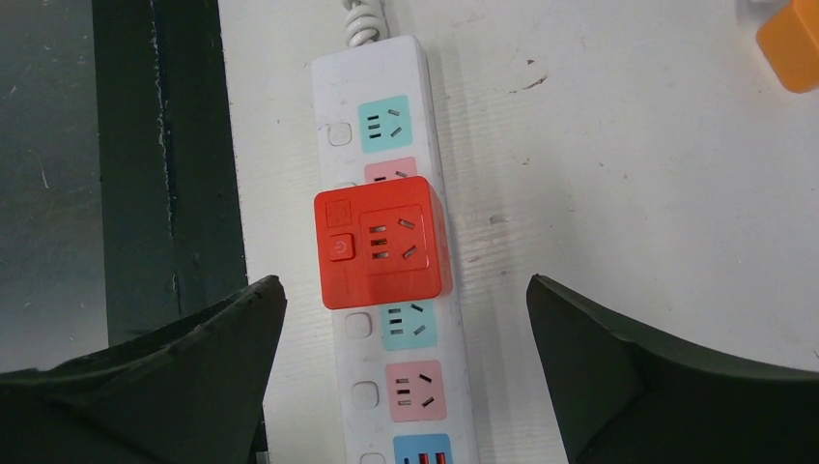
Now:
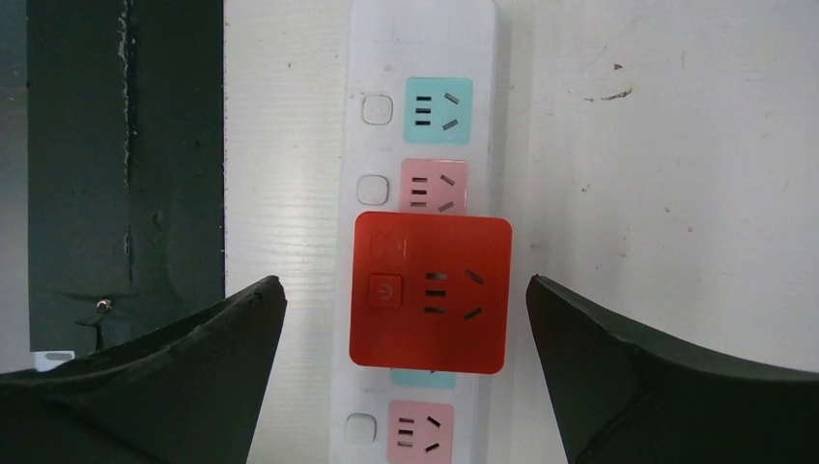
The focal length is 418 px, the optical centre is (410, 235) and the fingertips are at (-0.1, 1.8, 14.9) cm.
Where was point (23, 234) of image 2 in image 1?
[102, 290]
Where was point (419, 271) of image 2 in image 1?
[364, 228]
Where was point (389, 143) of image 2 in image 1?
[353, 156]
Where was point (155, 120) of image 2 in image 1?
[187, 185]
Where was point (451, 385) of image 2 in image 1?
[434, 342]
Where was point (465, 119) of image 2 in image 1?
[406, 125]
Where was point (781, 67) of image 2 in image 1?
[667, 29]
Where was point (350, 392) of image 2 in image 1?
[351, 364]
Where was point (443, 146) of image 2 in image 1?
[394, 149]
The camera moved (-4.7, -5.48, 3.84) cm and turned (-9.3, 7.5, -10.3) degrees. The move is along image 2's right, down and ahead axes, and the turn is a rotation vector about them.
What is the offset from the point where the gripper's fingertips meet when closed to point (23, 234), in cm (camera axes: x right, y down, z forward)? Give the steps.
Same point in image 1: (102, 290)
Lens distortion: small
Corrected for the turn = (102, 290) rotated by (9.3, -7.5, 10.3) degrees = (8, 157)
Shift in y = 157 - 234 = -77 px
Pixels from centre = 157 - 235 = -78 px
Depth = (focal length · move down - pixels from centre · move ahead) / shift = (418 · (-5.48) - (-78) · 3.84) / (-77) = (-2290.64 - (-299.52)) / (-77) = -1991.12 / (-77) = 25.9 cm
Right of the camera ≈ -24.2 cm
Down from the camera ≈ -0.1 cm
From the fingertips = (right, down, depth) - fingertips = (-24.2, -0.1, 25.9) - (-0.1, 1.8, 14.9) = (-24.1, -1.9, 11.0) cm
If I closed now, would that point be between the fingertips? no
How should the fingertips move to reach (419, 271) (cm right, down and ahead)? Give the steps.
Same point in image 1: (364, 228)
Lens distortion: small
Corrected for the turn = (364, 228) rotated by (9.3, -7.5, 10.3) degrees = (315, 145)
Shift in y = 145 - 271 = -126 px
Pixels from centre = 145 - 235 = -90 px
Depth = (focal length · move down - pixels from centre · move ahead) / shift = (418 · (-5.48) - (-90) · 3.84) / (-126) = (-2290.64 - (-345.6)) / (-126) = -1945.04 / (-126) = 15.4 cm
Right of the camera = (x - centre x) · depth / focal length = (419 - 410) · 15.4 / 418 = 0.3 cm
Down from the camera = (y - centre y) · depth / focal length = (271 - 235) · 15.4 / 418 = 1.3 cm
From the fingertips = (right, down, depth) - fingertips = (0.3, 1.3, 15.4) - (-0.1, 1.8, 14.9) = (0.4, -0.5, 0.5) cm
If I closed now, would that point be between the fingertips? maybe
